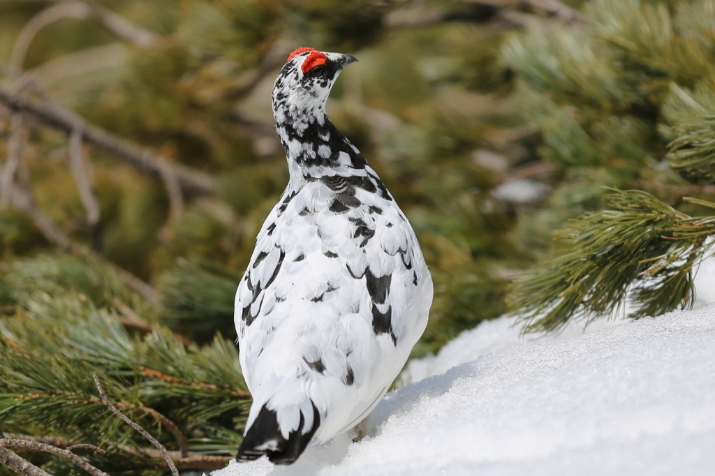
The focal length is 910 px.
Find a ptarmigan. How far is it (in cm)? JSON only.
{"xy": [323, 279], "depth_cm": 72.1}
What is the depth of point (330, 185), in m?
0.793
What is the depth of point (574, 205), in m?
1.005
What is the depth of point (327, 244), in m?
0.745
